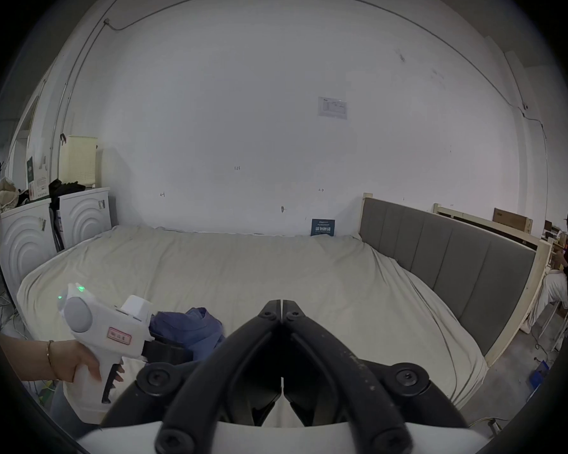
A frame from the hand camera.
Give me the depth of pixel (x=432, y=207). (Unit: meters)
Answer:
1.311 m
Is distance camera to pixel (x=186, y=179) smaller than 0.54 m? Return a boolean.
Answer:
False
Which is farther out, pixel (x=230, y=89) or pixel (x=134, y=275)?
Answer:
Pixel (x=230, y=89)
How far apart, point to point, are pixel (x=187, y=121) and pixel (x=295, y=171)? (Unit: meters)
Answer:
0.939 m
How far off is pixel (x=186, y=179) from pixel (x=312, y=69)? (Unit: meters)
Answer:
1.296 m
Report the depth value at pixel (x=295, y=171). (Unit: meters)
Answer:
1.233 m
